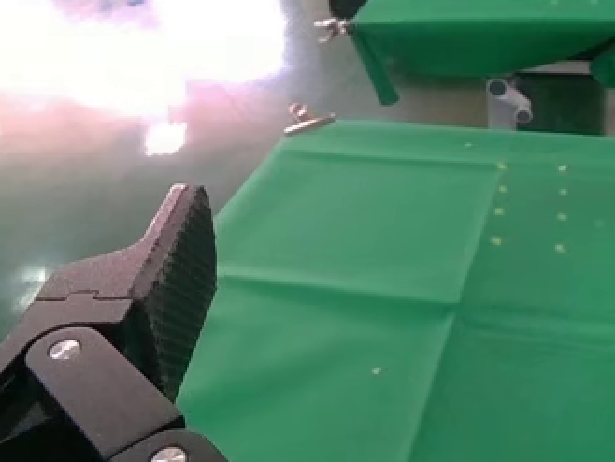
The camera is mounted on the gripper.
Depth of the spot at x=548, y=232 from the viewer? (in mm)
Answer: 927
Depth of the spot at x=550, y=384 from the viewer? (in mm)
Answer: 746
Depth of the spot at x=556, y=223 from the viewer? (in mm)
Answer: 938
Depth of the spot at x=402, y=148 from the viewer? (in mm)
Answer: 1103
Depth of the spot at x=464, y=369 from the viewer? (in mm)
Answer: 777
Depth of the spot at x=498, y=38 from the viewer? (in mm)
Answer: 1525
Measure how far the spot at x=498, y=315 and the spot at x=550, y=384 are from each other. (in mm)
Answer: 104
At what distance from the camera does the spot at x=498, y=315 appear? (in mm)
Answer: 829
